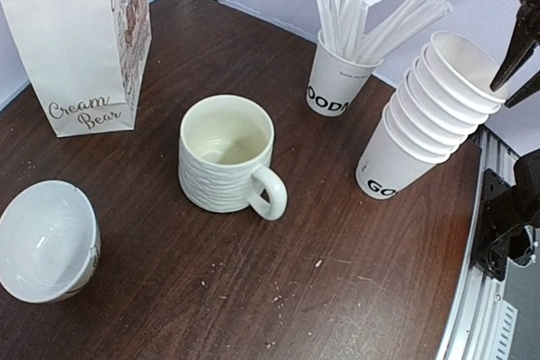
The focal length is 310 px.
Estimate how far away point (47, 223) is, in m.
0.26
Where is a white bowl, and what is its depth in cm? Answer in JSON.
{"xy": [47, 236], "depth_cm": 26.2}
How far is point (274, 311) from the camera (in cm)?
30.8
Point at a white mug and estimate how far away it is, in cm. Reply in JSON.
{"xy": [226, 131], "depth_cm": 34.8}
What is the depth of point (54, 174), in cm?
31.0
